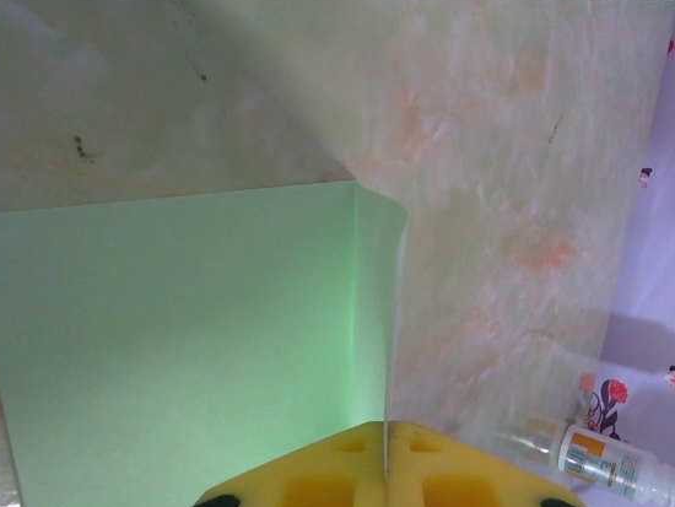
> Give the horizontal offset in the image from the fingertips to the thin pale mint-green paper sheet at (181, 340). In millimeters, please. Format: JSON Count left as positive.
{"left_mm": 48}
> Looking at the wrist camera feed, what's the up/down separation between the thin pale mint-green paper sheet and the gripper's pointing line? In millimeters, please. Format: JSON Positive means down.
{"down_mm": -3}
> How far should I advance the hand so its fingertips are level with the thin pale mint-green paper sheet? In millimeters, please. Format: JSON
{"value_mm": 19}
